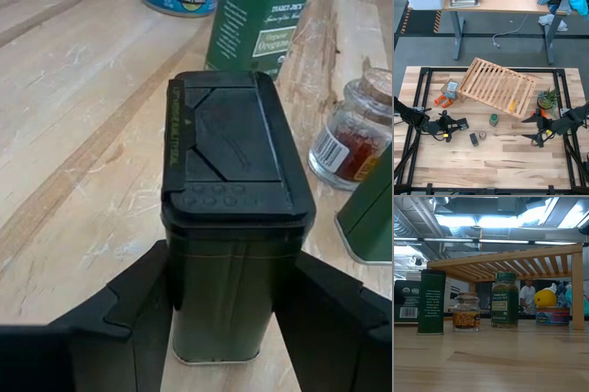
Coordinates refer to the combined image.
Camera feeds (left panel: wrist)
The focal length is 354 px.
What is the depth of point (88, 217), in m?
0.160
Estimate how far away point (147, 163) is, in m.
0.190
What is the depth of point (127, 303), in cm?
6.6
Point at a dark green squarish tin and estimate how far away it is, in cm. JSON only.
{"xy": [234, 196], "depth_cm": 7.0}
